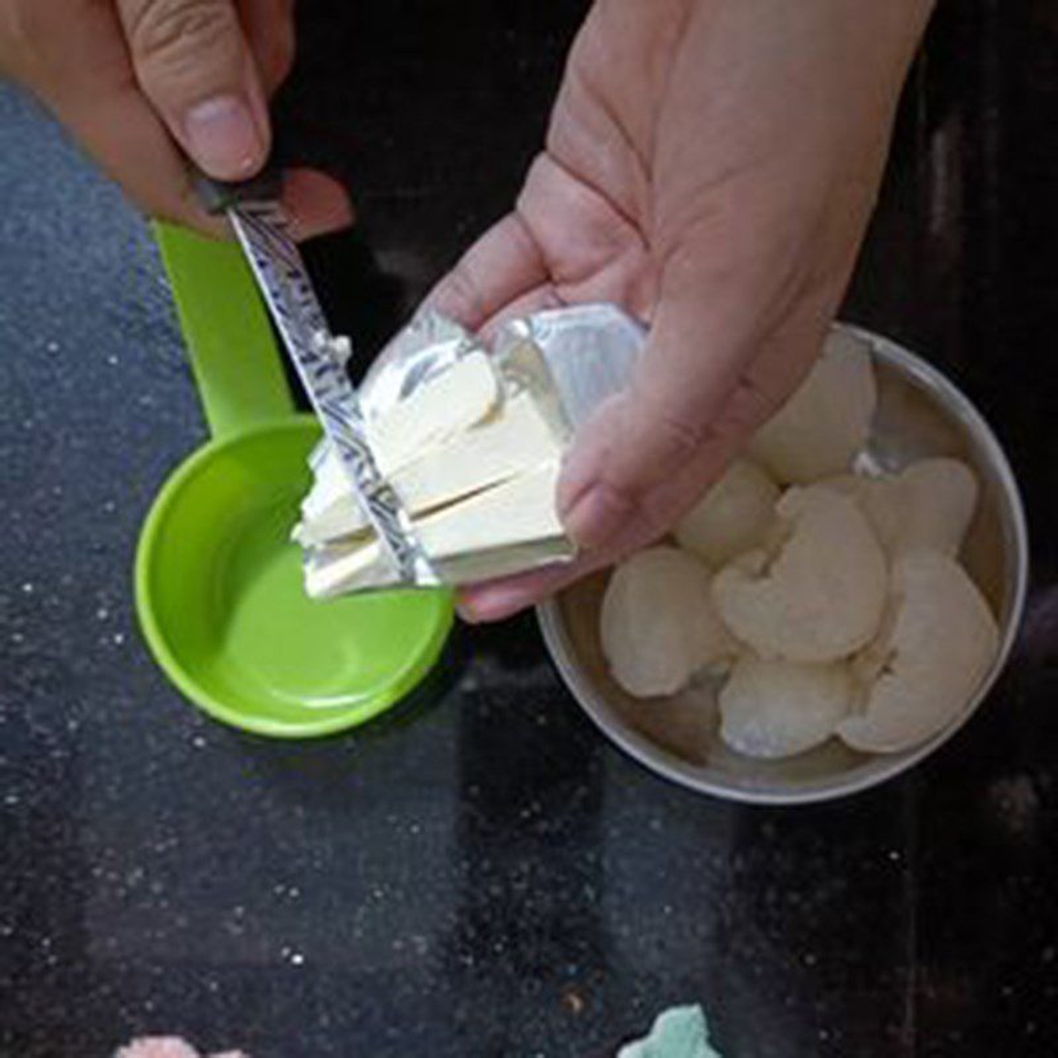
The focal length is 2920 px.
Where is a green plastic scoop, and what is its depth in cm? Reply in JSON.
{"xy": [247, 546], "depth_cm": 70.8}
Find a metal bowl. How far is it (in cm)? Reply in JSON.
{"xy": [832, 763], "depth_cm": 66.1}
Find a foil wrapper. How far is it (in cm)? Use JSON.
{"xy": [520, 365], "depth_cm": 61.2}
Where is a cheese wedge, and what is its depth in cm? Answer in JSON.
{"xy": [438, 472], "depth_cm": 60.7}
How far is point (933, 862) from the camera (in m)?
0.673
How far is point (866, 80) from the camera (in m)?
0.583
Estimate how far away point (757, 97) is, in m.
0.576
